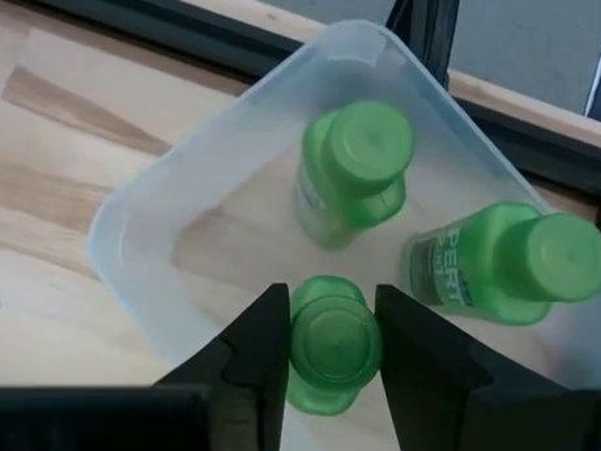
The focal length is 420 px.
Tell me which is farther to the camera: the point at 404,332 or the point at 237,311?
the point at 237,311

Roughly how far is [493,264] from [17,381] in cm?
19.8

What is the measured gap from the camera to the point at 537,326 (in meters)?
0.195

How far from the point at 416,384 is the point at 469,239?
0.064 m

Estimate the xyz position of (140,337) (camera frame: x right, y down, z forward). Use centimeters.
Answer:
(-7.2, 5.0, 18.8)

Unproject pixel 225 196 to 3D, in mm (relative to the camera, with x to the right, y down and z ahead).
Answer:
(-35, -13, 200)

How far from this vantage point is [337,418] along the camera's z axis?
0.188 metres

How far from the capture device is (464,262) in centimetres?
12.7

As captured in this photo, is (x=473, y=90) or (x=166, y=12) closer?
(x=166, y=12)

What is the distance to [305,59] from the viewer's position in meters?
0.147

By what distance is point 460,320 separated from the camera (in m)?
0.196

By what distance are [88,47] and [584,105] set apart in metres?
1.308

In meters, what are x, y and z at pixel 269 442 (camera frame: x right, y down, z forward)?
(-0.005, 0.037, 0.072)

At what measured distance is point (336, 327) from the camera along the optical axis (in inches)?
3.47

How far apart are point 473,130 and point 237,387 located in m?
0.119

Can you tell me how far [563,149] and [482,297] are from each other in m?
0.118

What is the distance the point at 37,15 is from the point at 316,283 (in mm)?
210

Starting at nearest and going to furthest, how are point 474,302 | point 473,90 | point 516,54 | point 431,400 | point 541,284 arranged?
point 431,400 → point 541,284 → point 474,302 → point 473,90 → point 516,54

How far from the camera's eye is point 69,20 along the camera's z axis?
208mm

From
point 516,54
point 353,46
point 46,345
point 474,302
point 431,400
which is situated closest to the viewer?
point 431,400

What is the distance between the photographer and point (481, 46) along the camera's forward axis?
116.0 centimetres

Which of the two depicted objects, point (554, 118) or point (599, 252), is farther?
point (554, 118)

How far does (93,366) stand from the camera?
18.5 centimetres
